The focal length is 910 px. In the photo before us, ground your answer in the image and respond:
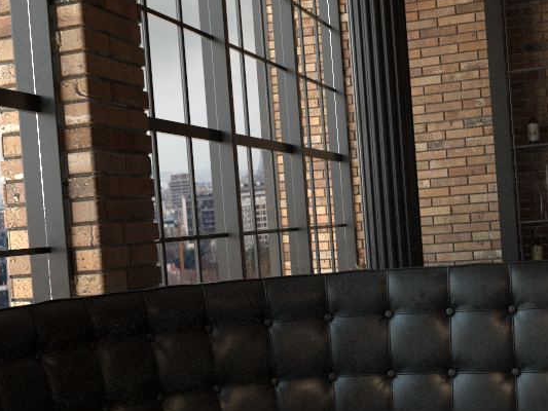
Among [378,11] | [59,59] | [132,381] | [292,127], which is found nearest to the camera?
[132,381]

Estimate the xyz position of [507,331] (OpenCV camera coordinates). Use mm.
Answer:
(650, 351, 2525)

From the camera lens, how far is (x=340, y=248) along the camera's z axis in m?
7.13

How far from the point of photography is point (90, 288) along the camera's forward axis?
10.9ft

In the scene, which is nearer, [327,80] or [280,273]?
[280,273]

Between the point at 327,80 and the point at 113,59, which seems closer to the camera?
the point at 113,59

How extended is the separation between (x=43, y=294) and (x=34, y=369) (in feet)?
3.66

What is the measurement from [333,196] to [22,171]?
403 centimetres

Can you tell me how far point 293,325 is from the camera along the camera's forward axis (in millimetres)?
2671

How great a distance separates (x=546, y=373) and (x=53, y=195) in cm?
185

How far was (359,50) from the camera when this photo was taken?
3.15 metres

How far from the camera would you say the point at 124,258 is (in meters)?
3.47

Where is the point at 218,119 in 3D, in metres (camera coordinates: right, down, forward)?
(-0.30, -0.47, 4.98)

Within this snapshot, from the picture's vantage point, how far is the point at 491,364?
2.52 meters

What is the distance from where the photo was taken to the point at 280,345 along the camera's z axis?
265 cm

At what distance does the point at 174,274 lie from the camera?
14.2 feet

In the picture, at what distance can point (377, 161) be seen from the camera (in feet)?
10.2

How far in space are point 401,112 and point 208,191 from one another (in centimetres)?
186

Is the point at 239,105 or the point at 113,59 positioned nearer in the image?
the point at 113,59

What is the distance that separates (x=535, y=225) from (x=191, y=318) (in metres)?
5.15

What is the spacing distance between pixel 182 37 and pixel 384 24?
1.73 m

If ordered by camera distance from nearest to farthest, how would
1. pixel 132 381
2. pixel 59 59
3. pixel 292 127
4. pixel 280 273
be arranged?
pixel 132 381 → pixel 59 59 → pixel 280 273 → pixel 292 127

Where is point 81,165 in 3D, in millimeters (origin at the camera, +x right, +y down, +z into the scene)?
(-702, -144, 3336)
